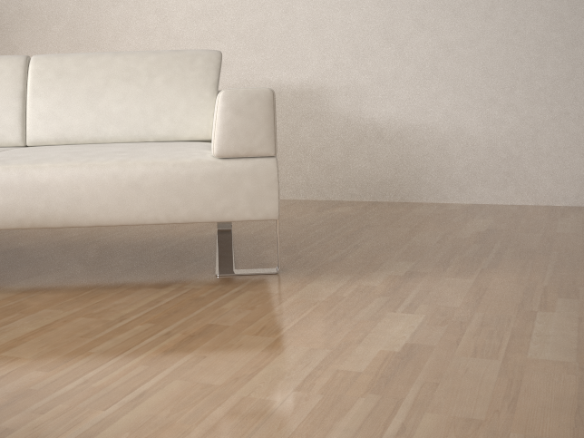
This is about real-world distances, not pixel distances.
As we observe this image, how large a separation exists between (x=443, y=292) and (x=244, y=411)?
95cm

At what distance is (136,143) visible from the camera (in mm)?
2732

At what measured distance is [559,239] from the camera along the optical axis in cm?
297

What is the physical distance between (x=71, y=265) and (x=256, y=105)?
2.98 ft

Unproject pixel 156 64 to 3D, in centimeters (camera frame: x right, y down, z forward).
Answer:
(-51, -57, 290)

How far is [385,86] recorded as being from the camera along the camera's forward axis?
13.0 ft

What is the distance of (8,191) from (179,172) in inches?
19.6

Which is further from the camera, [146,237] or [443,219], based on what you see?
[443,219]

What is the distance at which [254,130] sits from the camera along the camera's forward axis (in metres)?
2.30

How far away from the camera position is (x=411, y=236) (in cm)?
311

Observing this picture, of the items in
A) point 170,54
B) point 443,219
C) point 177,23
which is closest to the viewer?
point 170,54

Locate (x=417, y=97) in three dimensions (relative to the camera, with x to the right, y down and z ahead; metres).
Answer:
(0.62, -0.60, 3.91)

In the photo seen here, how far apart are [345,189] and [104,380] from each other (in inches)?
103

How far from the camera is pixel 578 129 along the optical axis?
369cm

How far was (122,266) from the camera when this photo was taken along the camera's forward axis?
268 cm

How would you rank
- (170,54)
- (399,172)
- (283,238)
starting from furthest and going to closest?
(399,172) → (283,238) → (170,54)

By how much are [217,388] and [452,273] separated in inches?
43.8

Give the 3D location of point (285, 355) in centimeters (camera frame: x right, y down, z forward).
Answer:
(-2, 28, 177)

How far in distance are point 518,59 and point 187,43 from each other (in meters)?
1.74

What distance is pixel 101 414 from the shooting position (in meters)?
1.46

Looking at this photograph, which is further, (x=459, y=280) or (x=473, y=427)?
(x=459, y=280)

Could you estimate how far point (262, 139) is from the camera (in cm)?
231

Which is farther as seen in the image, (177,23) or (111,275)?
(177,23)
